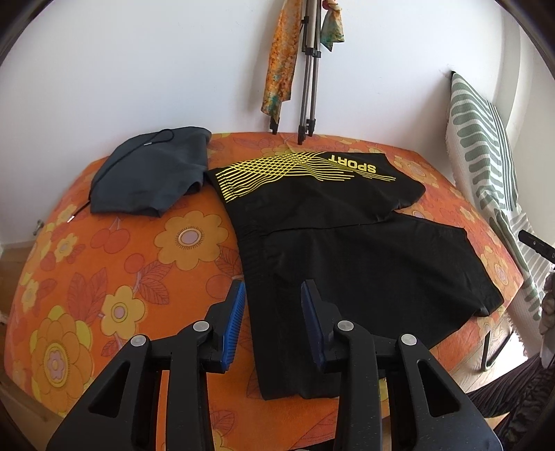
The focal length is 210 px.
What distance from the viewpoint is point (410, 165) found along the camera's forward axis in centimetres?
56.5

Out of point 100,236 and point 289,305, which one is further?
point 100,236

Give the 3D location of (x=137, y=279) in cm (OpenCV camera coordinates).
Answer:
(-17.1, 6.2, 22.4)

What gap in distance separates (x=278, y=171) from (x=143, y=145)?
33.5 centimetres

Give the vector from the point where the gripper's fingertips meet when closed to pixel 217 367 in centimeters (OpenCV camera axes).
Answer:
(-2.0, 1.5, -6.6)

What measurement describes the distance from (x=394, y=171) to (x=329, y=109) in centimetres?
26.8

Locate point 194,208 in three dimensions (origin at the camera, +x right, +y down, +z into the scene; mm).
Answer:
(-125, -35, 321)

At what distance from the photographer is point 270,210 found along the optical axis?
0.31 meters

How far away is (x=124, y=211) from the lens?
0.29 metres

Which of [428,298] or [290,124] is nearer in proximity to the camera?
[428,298]

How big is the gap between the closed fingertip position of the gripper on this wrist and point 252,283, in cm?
9.8

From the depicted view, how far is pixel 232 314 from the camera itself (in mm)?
88

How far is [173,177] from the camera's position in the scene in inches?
12.33

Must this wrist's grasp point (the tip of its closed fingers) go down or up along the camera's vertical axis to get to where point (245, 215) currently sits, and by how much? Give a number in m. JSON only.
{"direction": "up", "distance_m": 0.055}

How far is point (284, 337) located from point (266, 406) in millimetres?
72

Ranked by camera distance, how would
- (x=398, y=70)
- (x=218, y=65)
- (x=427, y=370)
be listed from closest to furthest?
(x=427, y=370), (x=218, y=65), (x=398, y=70)

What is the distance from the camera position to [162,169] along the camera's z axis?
34.2 centimetres

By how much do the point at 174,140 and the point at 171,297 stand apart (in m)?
0.39

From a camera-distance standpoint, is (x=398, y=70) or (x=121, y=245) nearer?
(x=121, y=245)

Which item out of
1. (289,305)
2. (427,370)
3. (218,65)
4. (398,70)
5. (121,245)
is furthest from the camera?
(398,70)

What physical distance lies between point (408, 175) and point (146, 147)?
2.236 feet

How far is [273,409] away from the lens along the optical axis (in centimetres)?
14.1

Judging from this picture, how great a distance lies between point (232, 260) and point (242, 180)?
0.545 ft

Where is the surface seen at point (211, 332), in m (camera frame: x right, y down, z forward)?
(-0.024, 0.040, 0.075)

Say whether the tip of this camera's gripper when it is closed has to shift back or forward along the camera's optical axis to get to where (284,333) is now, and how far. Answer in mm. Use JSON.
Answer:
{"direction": "forward", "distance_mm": 53}

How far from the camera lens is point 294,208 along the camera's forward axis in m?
0.31

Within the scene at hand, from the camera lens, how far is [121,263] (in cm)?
23.7
